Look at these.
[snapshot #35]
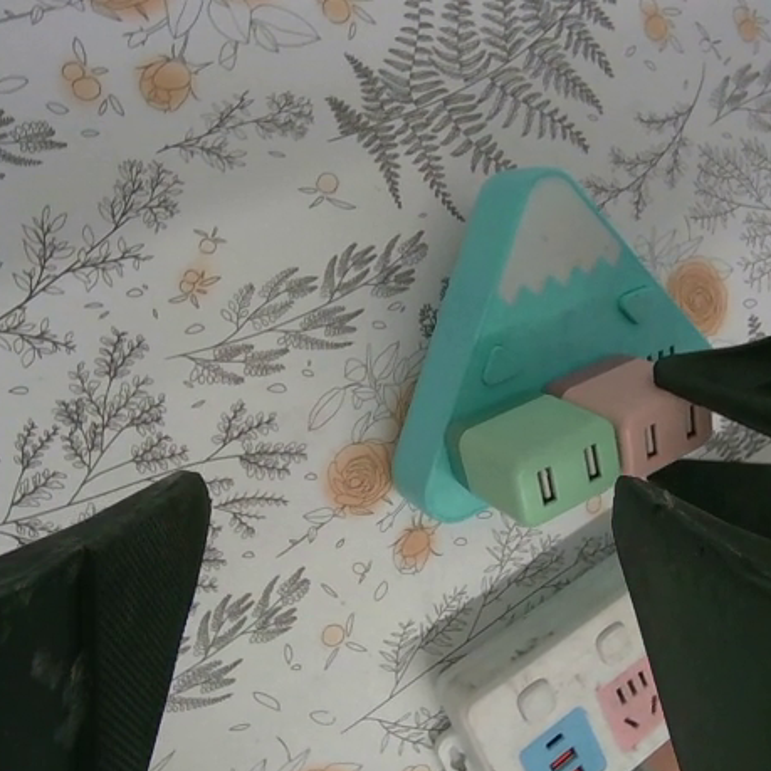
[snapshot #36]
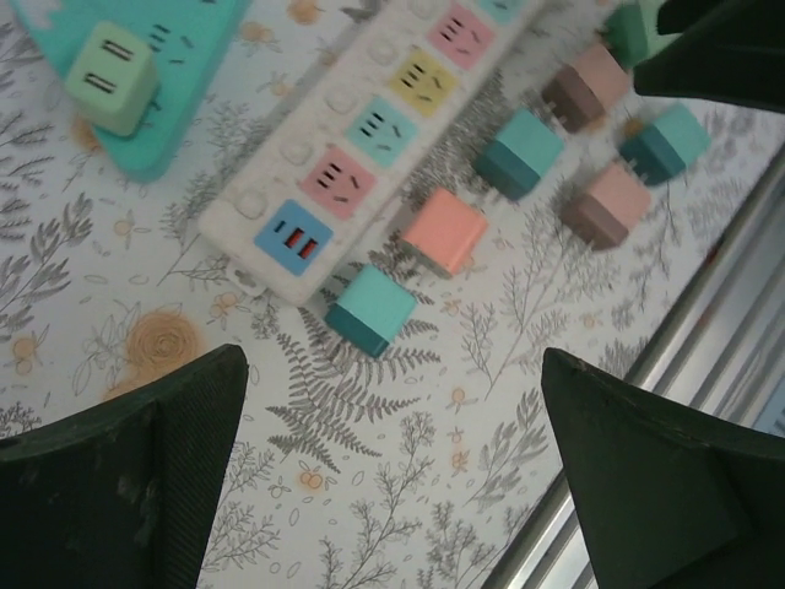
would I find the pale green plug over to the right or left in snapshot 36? left
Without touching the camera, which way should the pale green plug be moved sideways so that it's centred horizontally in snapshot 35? left
